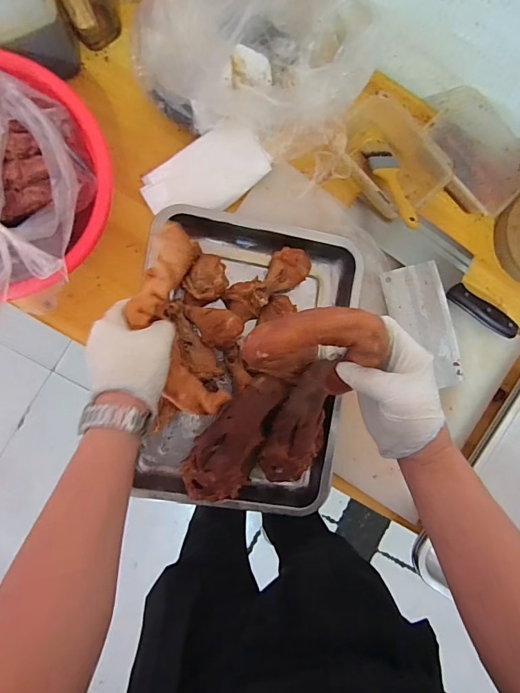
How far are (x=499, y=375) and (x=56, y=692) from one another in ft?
2.164

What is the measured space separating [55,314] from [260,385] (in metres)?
0.311

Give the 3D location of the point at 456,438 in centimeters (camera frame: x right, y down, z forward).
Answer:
(30.6, 14.4, 62.2)

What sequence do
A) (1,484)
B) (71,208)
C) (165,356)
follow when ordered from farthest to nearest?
1. (1,484)
2. (71,208)
3. (165,356)

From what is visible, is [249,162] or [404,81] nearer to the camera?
[249,162]

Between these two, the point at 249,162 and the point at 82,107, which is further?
the point at 249,162

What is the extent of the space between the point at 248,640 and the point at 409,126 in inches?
27.53

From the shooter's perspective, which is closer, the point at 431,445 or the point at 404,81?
the point at 431,445

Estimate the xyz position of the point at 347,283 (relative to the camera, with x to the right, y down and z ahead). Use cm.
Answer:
(12.5, -8.8, 58.0)

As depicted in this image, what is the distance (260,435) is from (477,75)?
0.582m

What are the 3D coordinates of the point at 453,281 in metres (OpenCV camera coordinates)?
(0.302, -0.100, 0.630)

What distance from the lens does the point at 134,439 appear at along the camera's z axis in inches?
14.92

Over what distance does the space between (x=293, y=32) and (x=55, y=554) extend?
25.93 inches

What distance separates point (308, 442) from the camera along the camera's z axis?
53.7 centimetres

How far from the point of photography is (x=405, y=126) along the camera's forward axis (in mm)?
597

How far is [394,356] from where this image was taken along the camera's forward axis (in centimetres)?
36.8

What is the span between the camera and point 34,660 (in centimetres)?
28.2

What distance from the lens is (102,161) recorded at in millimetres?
517

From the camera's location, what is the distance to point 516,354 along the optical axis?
635mm

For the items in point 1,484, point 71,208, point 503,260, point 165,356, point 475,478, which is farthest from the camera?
point 1,484

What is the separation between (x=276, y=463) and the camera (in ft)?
1.751

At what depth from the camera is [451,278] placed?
2.074 ft

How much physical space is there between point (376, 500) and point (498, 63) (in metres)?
0.628
